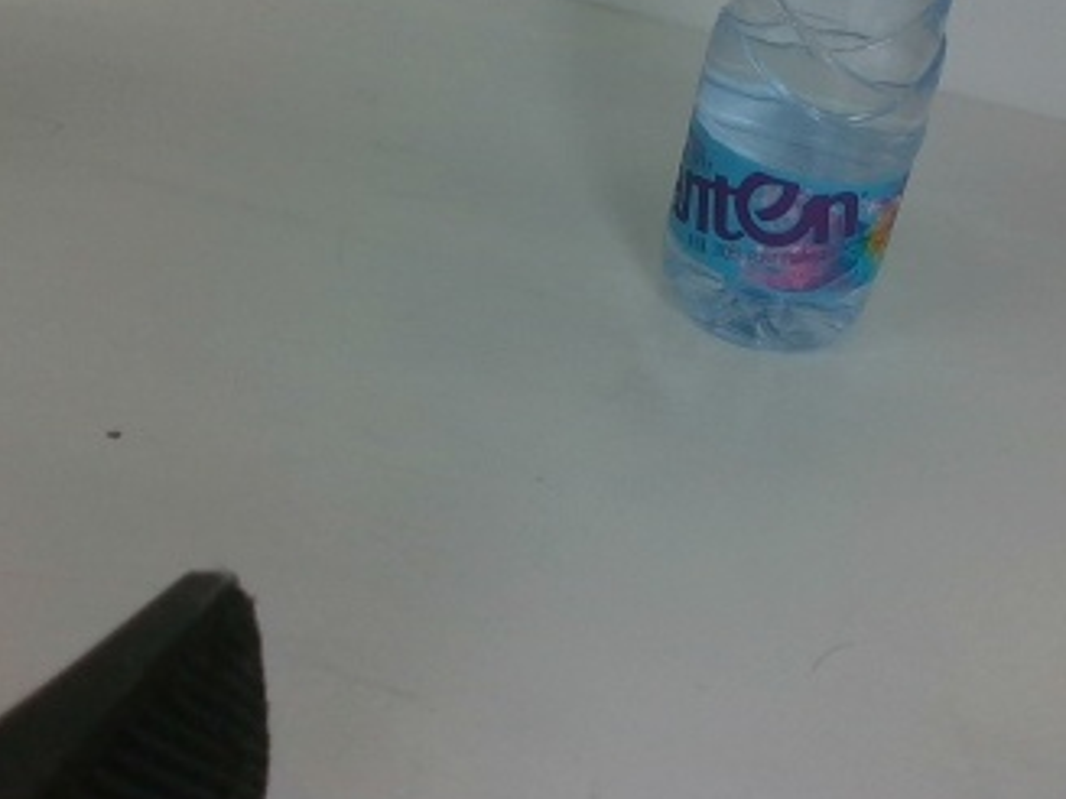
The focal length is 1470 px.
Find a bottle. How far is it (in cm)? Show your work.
Position in the image: (823, 56)
Endpoints: (719, 20), (938, 79)
Size in pixels = √((938 - 719)² + (79 - 20)²) = 227 px
Real size ≈ 6.1 cm
Depth = focal length × real size / size in pixels = 1470 × 6.1 / 227 = 39.5 cm
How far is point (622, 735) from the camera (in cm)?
30.3
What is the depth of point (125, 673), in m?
0.094
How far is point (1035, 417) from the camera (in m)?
0.431
